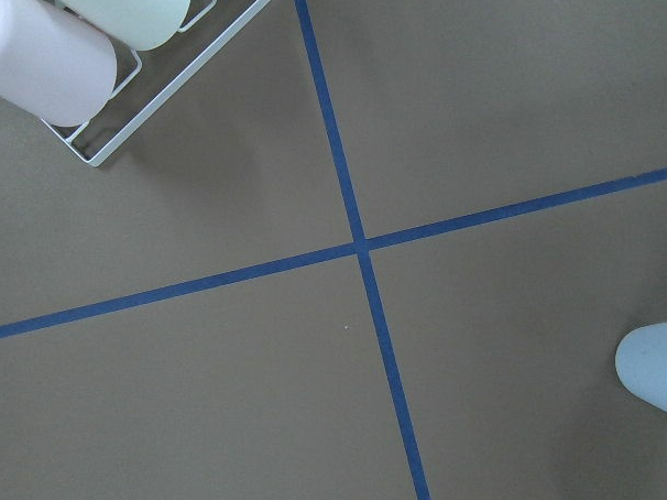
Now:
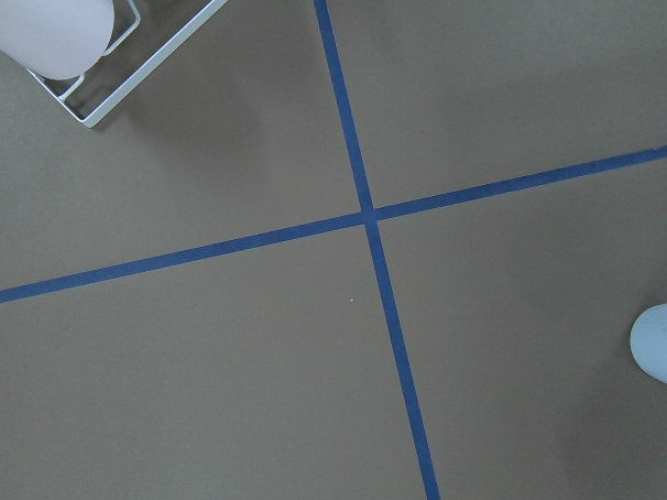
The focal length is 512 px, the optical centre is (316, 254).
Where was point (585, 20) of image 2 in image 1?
[563, 56]
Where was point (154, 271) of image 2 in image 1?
[157, 302]
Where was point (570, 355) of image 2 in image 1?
[559, 377]
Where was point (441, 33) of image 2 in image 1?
[426, 71]
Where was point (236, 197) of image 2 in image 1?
[234, 230]
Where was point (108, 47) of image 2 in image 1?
[113, 91]
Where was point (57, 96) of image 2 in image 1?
[64, 138]
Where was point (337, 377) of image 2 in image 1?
[333, 402]
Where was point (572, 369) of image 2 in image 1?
[561, 391]
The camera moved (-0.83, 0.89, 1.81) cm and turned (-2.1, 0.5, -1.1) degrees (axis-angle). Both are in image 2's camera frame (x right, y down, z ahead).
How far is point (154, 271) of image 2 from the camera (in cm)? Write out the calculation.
In image 1: (157, 302)
Lens distortion: small
With the camera's turn undone = (157, 302) rotated by (2.1, -0.5, 1.1) degrees = (152, 280)
Parallax in y = 280 - 271 = 9 px, too small to triangulate
Depth ≈ 40.7 cm
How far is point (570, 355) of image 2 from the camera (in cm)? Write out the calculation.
In image 1: (559, 377)
Lens distortion: small
With the camera's turn undone = (559, 377) rotated by (2.1, -0.5, 1.1) degrees = (549, 361)
Parallax in x = 549 - 570 = -21 px
Pixels from centre = 549 - 316 = 233 px
Depth = (focal length × move right - pixels from centre × move ahead) / parallax = (512 × (-0.83) - 233 × 1.81) / (-21) = (-424.96 - 421.73) / (-21) = -846.69 / (-21) = 40.3 cm
